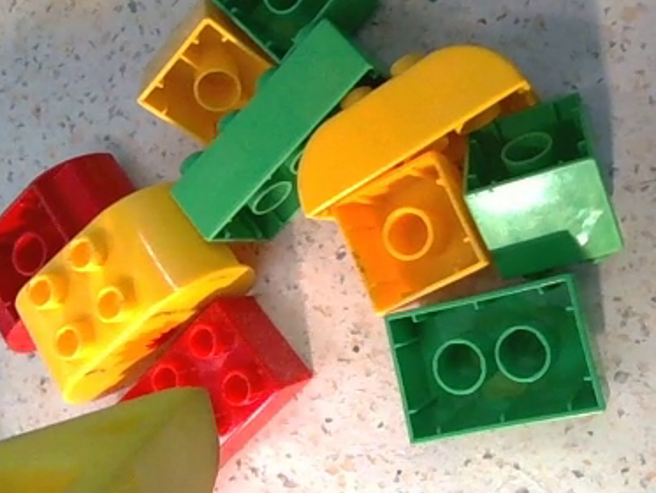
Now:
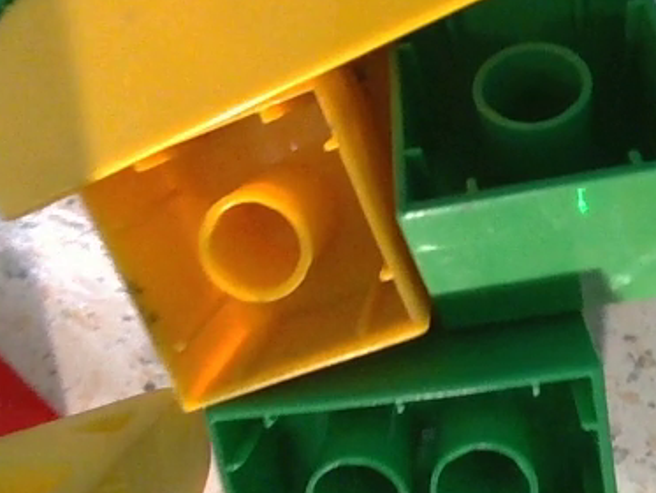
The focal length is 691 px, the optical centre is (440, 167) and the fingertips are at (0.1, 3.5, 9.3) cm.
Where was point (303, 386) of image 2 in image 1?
[430, 301]
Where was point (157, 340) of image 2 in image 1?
[364, 281]
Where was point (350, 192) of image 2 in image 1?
[452, 209]
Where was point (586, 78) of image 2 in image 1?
[548, 140]
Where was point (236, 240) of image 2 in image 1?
[400, 231]
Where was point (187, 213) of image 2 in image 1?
[378, 223]
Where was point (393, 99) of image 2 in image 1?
[465, 159]
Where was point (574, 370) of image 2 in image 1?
[557, 278]
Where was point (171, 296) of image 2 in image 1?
[370, 260]
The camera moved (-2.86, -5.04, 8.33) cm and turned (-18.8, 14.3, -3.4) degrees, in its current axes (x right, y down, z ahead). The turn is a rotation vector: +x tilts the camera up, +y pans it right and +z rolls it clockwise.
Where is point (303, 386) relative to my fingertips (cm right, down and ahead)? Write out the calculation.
In image 1: (430, 301)
Lens distortion: small
Corrected for the turn = (430, 301) rotated by (18.8, -14.3, 3.4) degrees = (251, 65)
Disparity in y = 65 - 386 = -321 px
Pixels from centre = 65 - 167 = -102 px
Depth = (focal length * move down - pixels from centre * move ahead) / disparity = (691 * (-5.04) - (-102) * 8.33) / (-321) = (-3482.64 - (-849.66)) / (-321) = -2632.98 / (-321) = 8.2 cm
Right of the camera = (x - centre x) * depth / focal length = (303 - 440) * 8.2 / 691 = -1.6 cm
Down from the camera = (y - centre y) * depth / focal length = (386 - 167) * 8.2 / 691 = 2.6 cm
Offset = (right, down, depth) - fingertips = (-1.6, 2.6, 8.2) - (0.1, 3.5, 9.3) = (-1.7, -0.9, -1.1) cm
Would the fingertips close on that exact spot? maybe
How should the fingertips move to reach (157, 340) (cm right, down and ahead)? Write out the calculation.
In image 1: (364, 281)
Lens distortion: small
Corrected for the turn = (364, 281) rotated by (18.8, -14.3, 3.4) degrees = (179, 41)
Disparity in y = 41 - 340 = -299 px
Pixels from centre = 41 - 167 = -126 px
Depth = (focal length * move down - pixels from centre * move ahead) / disparity = (691 * (-5.04) - (-126) * 8.33) / (-299) = (-3482.64 - (-1049.58)) / (-299) = -2433.06 / (-299) = 8.1 cm
Right of the camera = (x - centre x) * depth / focal length = (157 - 440) * 8.1 / 691 = -3.3 cm
Down from the camera = (y - centre y) * depth / focal length = (340 - 167) * 8.1 / 691 = 2.0 cm
Offset = (right, down, depth) - fingertips = (-3.3, 2.0, 8.1) - (0.1, 3.5, 9.3) = (-3.4, -1.5, -1.2) cm
Would the fingertips close on that exact spot? no
